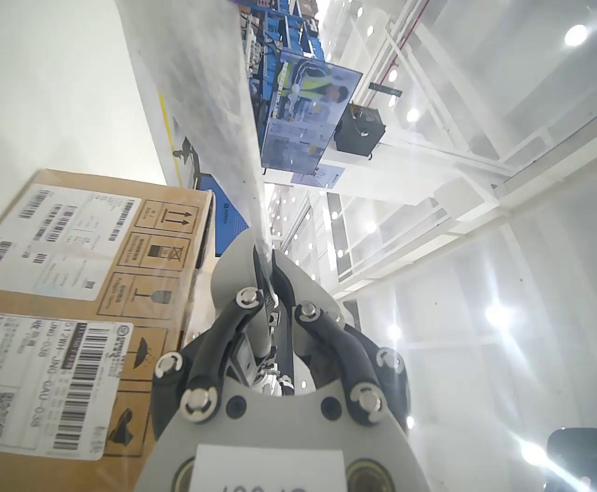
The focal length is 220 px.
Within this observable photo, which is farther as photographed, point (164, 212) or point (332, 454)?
point (164, 212)

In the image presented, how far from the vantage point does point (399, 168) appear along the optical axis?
160.73 inches

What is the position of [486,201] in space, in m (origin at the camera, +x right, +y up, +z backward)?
(3.844, 0.923, -4.069)

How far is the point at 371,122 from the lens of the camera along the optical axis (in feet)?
11.100

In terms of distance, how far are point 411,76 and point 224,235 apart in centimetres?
524.6

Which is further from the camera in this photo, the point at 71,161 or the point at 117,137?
the point at 117,137

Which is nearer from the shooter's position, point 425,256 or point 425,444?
point 425,444

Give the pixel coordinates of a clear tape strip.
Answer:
(210,93)

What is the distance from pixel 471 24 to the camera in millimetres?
3652

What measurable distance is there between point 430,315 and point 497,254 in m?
2.060

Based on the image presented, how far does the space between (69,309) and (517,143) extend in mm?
5934

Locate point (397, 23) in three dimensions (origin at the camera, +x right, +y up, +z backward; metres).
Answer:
(2.461, 4.996, -4.493)

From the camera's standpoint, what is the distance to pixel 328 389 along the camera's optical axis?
0.061 m

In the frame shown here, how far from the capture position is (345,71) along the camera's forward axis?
2.007 m

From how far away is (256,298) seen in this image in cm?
9.4

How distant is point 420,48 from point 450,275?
5.197 meters

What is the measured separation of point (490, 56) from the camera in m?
3.593

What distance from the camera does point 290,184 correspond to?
4.216m
